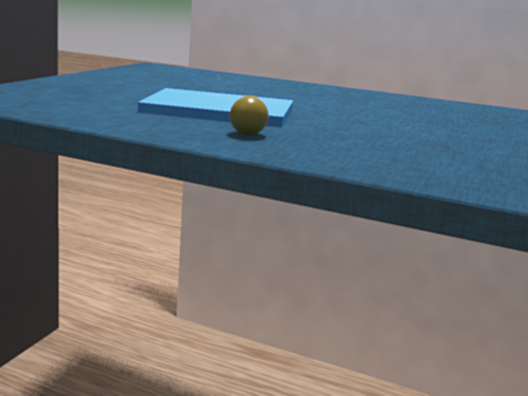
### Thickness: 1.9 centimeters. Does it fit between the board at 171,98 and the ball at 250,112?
yes

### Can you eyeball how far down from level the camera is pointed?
18 degrees

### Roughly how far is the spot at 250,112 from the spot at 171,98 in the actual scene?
15.9 centimeters

